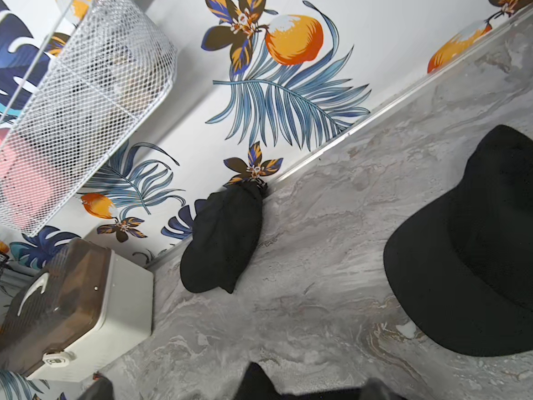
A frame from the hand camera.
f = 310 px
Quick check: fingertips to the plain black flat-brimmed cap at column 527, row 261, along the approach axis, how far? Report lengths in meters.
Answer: ~0.172 metres.
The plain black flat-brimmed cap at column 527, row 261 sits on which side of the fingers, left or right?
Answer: Right.
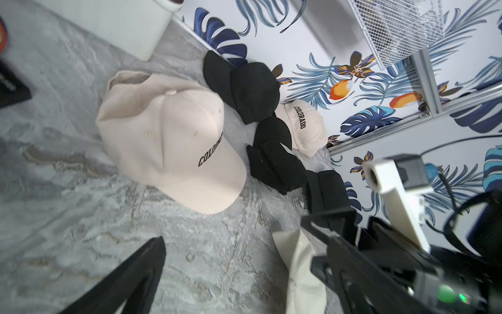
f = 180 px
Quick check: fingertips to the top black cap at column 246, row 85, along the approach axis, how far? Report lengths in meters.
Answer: ~0.410 metres.
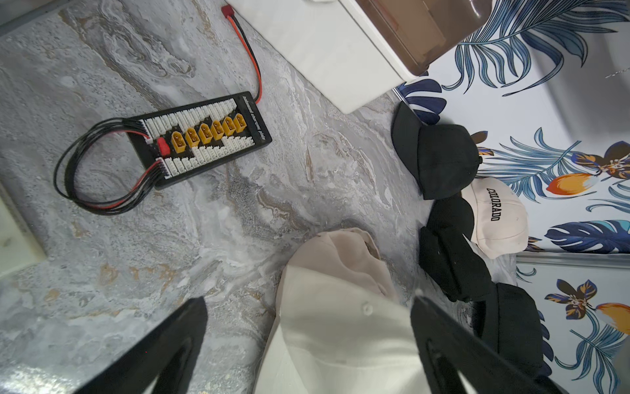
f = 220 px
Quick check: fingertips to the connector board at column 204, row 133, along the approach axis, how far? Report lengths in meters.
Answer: ~0.178 metres.
